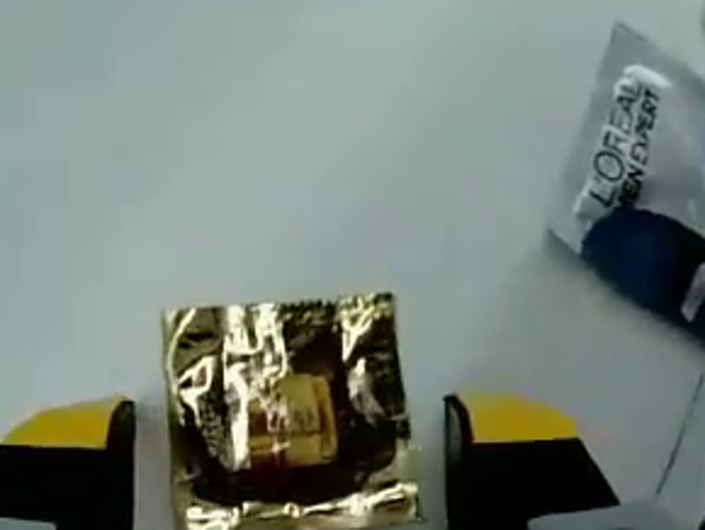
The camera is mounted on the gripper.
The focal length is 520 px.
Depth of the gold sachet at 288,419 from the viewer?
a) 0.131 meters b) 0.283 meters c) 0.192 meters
a
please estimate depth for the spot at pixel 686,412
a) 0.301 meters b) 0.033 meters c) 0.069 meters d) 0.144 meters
d
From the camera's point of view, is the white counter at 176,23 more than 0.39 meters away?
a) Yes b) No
b
